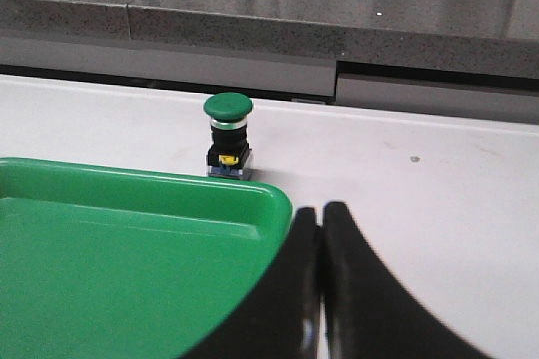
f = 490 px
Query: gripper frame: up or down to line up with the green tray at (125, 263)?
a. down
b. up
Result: a
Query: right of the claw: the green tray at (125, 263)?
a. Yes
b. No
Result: b
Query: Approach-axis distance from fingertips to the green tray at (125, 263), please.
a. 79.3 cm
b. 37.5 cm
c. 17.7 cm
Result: c
